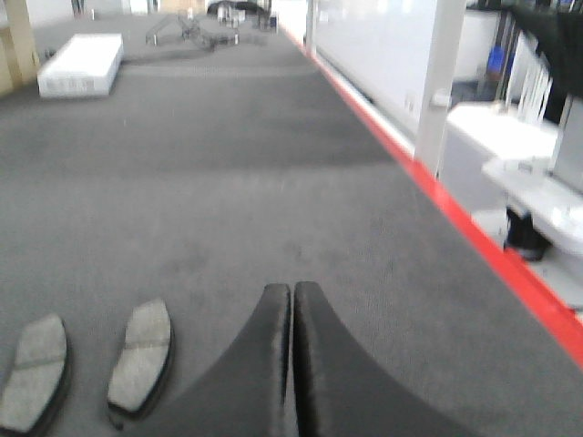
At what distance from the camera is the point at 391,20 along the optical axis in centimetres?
87.4

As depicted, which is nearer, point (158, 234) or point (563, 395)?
point (563, 395)

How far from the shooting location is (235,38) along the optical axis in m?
1.935

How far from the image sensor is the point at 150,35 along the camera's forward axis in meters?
1.953

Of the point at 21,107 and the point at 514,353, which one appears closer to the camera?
the point at 514,353

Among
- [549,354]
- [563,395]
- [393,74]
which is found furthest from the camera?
[393,74]

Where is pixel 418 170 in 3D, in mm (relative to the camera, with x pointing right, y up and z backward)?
(190, 48, -664)

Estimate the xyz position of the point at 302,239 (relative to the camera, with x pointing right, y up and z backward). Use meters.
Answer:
(0.014, -0.040, -0.488)

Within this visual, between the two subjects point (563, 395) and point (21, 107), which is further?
point (21, 107)

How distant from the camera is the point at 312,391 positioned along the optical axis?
0.244 ft

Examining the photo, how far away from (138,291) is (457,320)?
0.279m

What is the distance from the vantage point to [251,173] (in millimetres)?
649

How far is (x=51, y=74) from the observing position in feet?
3.281

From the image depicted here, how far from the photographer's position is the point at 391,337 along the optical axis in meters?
0.360

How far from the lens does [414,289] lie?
416 millimetres

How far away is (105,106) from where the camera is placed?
943 mm

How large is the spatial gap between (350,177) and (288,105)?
15.74 inches

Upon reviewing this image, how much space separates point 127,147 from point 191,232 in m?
0.303

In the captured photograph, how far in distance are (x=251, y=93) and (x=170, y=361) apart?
0.839 meters

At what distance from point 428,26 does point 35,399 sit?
0.672 meters

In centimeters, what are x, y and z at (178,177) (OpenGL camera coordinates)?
(-15.6, 3.5, -62.7)

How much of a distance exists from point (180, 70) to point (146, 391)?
3.776 ft

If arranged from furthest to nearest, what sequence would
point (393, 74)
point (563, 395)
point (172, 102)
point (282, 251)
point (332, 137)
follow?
point (172, 102), point (393, 74), point (332, 137), point (282, 251), point (563, 395)
